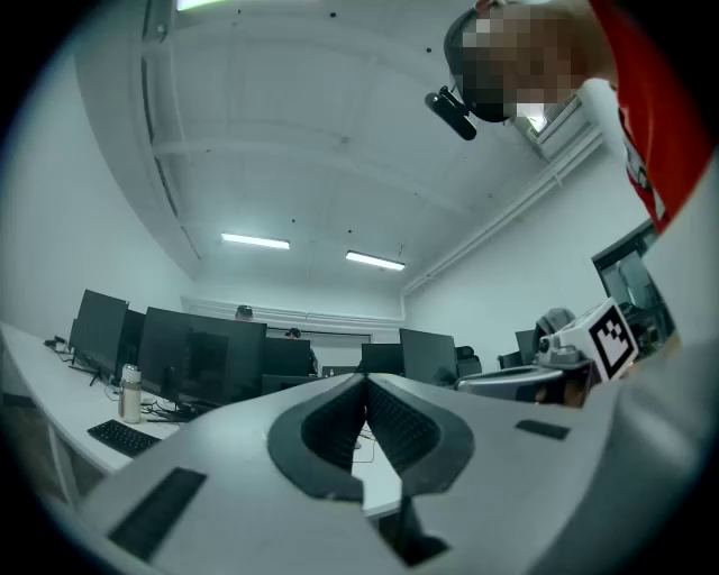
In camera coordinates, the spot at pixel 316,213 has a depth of 9 feet.
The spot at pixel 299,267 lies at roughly 13 feet from the camera.
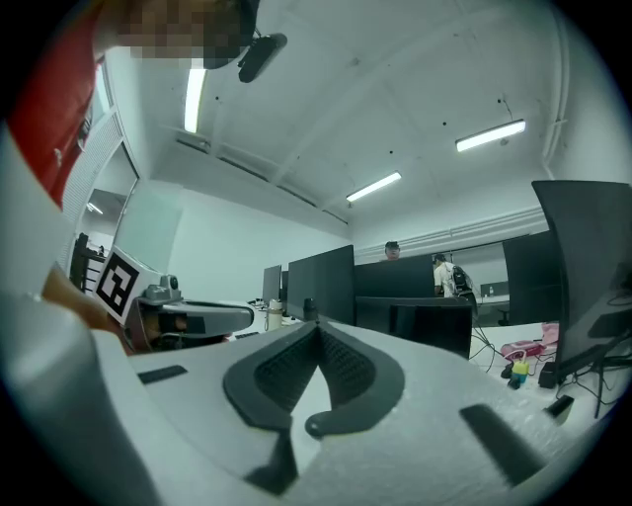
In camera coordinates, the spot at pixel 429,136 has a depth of 6 feet.
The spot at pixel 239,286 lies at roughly 8 feet from the camera.
